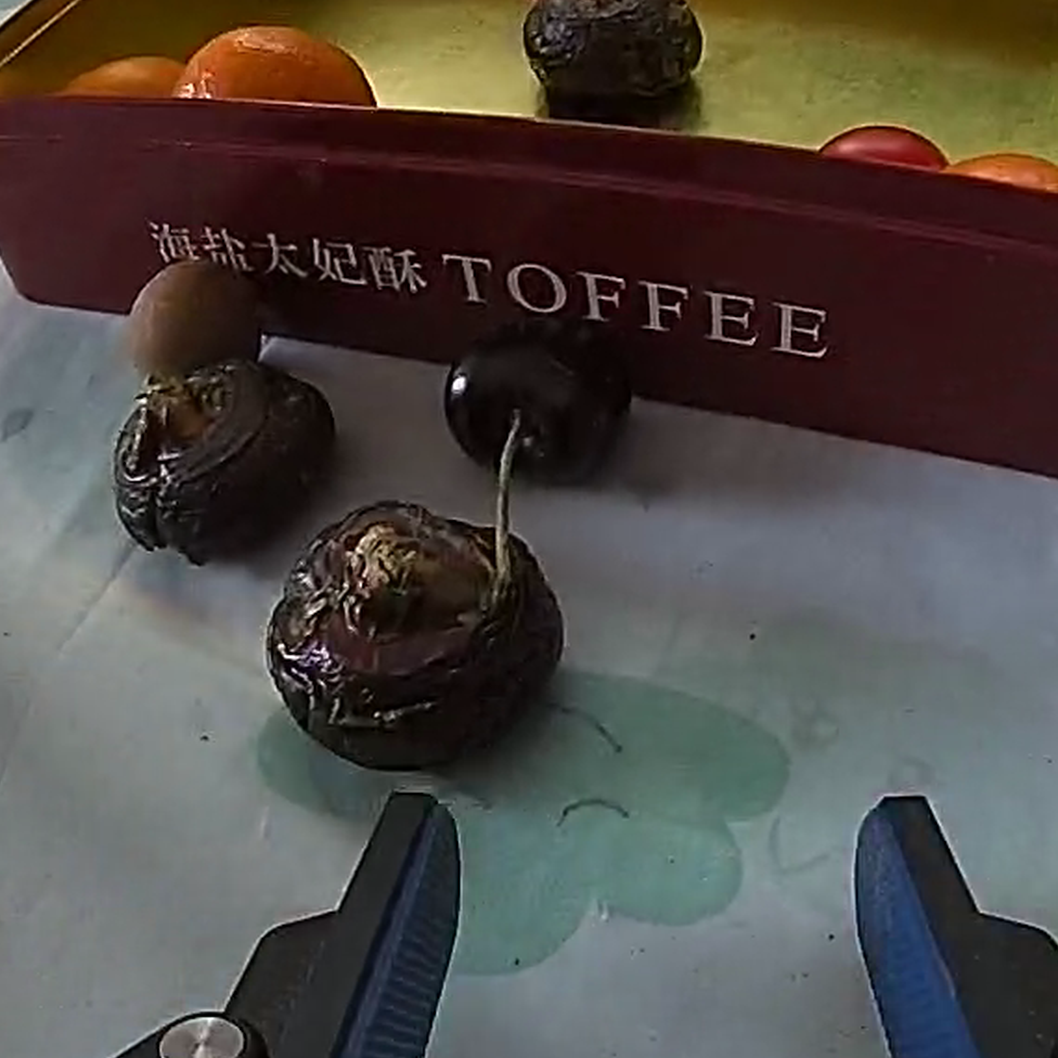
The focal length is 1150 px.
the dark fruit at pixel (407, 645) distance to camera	14 cm
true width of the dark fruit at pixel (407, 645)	4 cm
